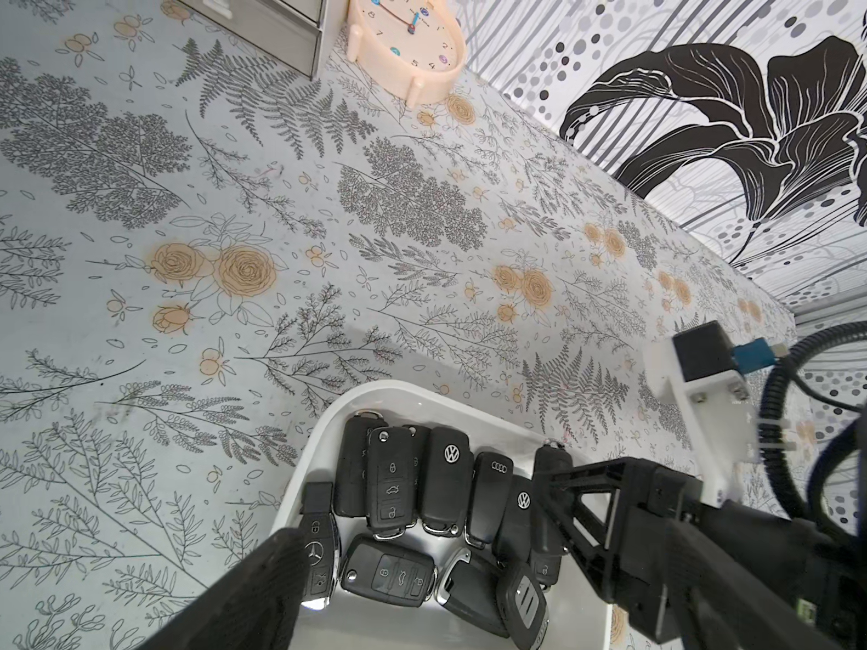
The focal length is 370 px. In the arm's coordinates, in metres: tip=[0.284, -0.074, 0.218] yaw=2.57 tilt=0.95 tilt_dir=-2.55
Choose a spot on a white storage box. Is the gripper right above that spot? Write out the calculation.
White storage box: pixel (359, 627)
Spot straight below the gripper: (340, 506)
Gap right in the picture: about 0.025 m
Gap up in the picture: about -0.073 m
Picture right, in the arm's axes = (cos(yaw), sin(yaw)) = (cos(2.57), sin(2.57)) = (-0.841, 0.541)
Picture up, in the arm's axes = (-sin(yaw), cos(yaw)) = (-0.541, -0.841)
Move = gap right * picture right + gap up * picture up = 0.025 * (-0.841, 0.541) + (-0.073) * (-0.541, -0.841) = (0.018, 0.075) m
Goal = tip + move = (0.284, -0.074) + (0.018, 0.075) = (0.302, 0.001) m
Distance to move = sqrt(0.018^2 + 0.075^2) = 0.077 m
Lined up (within 0.02 m)? 0.077 >= 0.02, so no
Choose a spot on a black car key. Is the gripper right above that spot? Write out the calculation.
Black car key: pixel (389, 572)
Spot straight below the gripper: (340, 506)
Gap right in the picture: about 0.038 m
Gap up in the picture: about -0.040 m
Picture right, in the arm's axes = (cos(yaw), sin(yaw)) = (cos(2.57), sin(2.57)) = (-0.841, 0.541)
Picture up, in the arm's axes = (-sin(yaw), cos(yaw)) = (-0.541, -0.841)
Move = gap right * picture right + gap up * picture up = 0.038 * (-0.841, 0.541) + (-0.040) * (-0.541, -0.841) = (-0.010, 0.054) m
Goal = tip + move = (0.284, -0.074) + (-0.010, 0.054) = (0.274, -0.020) m
Distance to move = sqrt((-0.010)^2 + 0.054^2) = 0.055 m
Lined up (within 0.02 m)? 0.055 >= 0.02, so no
